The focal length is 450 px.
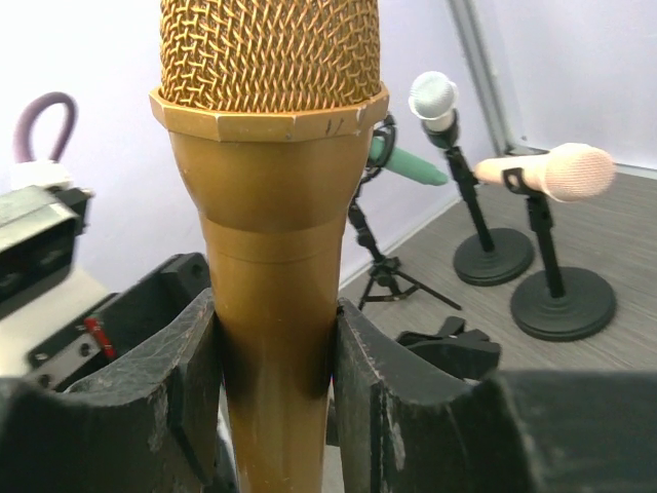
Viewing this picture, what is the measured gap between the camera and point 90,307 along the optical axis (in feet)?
0.632

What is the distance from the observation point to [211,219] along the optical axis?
99 millimetres

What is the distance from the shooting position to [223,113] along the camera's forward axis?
0.081 m

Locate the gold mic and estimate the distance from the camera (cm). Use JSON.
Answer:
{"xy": [269, 205], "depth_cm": 9.2}

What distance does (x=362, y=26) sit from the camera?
3.39 inches

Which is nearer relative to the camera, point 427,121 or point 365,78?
point 365,78

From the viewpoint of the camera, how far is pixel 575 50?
685 mm

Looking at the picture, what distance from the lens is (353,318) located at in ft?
0.390

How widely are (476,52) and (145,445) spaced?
896mm

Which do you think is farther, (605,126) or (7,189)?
(605,126)

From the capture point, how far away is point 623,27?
0.611 m

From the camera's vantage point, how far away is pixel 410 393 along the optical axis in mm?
70

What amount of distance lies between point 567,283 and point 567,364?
4.19 inches

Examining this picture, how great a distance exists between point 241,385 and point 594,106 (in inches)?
30.55

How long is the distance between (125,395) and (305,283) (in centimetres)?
5.3

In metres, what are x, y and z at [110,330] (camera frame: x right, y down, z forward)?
(-0.095, 0.036, 0.184)

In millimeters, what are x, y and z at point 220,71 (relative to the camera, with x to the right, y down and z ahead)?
(-20, -33, 82)

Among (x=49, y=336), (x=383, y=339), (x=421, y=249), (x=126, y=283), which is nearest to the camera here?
(x=383, y=339)
